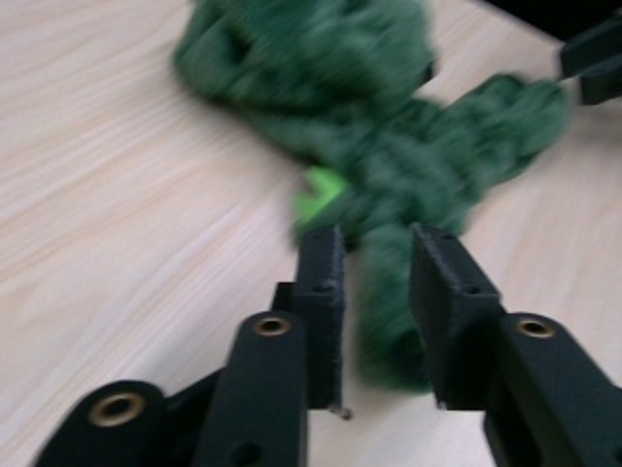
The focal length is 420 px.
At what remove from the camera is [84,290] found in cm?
16.8

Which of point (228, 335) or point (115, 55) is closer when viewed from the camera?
point (228, 335)

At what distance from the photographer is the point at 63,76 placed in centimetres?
23.3

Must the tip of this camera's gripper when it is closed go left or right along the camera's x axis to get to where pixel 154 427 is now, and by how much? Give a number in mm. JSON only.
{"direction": "left", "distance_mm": 38}

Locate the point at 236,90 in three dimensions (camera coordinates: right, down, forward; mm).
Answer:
(-38, -73, 218)

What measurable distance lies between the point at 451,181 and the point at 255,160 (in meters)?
0.10

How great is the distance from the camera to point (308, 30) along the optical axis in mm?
194

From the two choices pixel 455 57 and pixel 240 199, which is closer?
pixel 240 199

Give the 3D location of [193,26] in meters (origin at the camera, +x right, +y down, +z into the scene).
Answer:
(-0.060, -0.107, 0.222)

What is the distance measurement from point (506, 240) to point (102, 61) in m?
0.25

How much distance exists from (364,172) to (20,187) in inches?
5.89

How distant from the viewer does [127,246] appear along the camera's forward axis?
181 millimetres

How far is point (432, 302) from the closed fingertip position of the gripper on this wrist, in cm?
2.9

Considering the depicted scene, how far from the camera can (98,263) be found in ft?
0.57

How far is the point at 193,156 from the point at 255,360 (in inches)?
6.72

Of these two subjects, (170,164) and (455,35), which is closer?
(170,164)

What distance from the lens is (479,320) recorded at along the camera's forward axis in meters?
0.07

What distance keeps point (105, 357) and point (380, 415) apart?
10.2 cm

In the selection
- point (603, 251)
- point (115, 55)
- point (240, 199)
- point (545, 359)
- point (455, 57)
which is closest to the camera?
point (545, 359)

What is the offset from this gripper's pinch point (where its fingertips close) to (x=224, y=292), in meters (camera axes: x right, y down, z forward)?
(-0.053, 0.017, 0.064)

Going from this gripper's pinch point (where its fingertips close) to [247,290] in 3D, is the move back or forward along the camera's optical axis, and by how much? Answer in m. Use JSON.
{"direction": "forward", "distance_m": 0.066}

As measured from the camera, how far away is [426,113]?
220mm

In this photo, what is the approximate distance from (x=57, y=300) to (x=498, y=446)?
158 mm

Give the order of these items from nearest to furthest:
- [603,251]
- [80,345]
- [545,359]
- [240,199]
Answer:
[545,359] → [80,345] → [240,199] → [603,251]

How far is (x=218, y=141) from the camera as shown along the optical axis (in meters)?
0.23

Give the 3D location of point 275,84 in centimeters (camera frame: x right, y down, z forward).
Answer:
(-1.7, -7.3, 20.9)

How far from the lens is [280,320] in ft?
0.24
